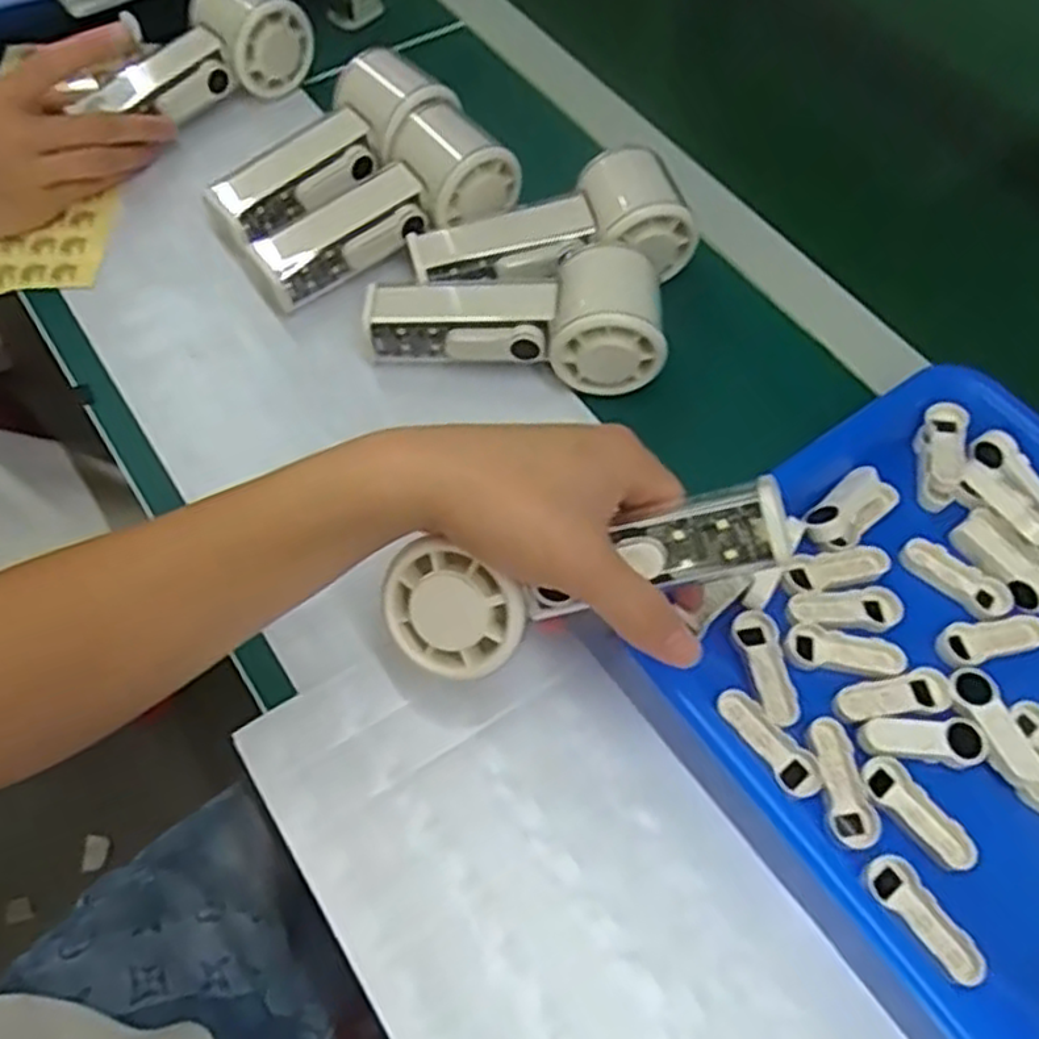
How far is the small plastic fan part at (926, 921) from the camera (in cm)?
32.4
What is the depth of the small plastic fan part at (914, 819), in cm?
34.2
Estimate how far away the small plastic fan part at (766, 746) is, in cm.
35.3
